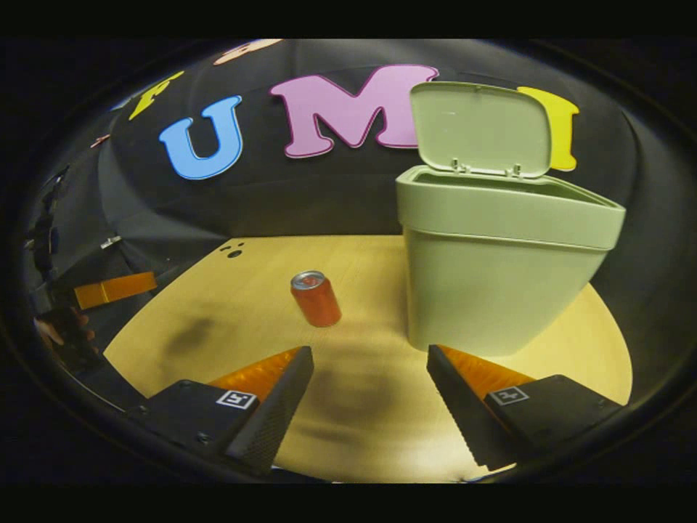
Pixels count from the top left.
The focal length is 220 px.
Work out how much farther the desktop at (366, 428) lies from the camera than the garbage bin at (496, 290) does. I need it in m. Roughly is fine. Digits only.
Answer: 0.03
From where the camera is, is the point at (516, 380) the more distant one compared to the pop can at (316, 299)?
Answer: nope
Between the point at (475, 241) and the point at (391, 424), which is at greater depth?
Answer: point at (391, 424)
